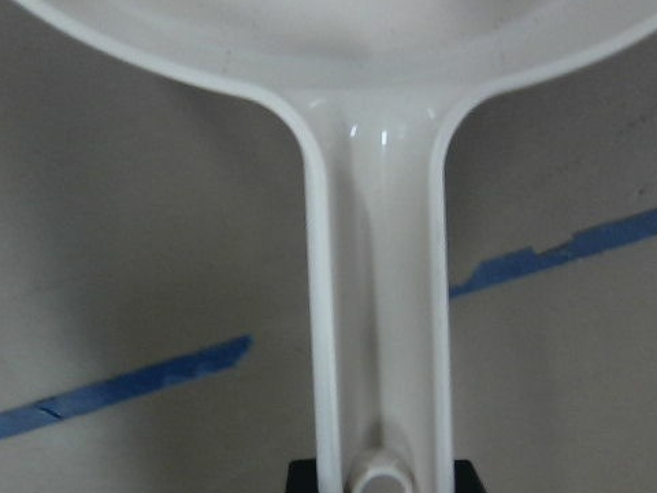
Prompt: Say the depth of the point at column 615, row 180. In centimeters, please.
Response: About 23.2 cm.

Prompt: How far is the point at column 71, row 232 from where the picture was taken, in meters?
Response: Roughly 0.224 m from the viewpoint.

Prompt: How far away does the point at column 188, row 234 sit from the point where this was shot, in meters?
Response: I'd estimate 0.227 m.

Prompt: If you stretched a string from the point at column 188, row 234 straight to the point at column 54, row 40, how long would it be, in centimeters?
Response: Just about 7.7 cm.

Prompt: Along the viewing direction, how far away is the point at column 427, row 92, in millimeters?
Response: About 158 mm from the camera.

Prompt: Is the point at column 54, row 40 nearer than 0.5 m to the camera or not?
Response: Yep

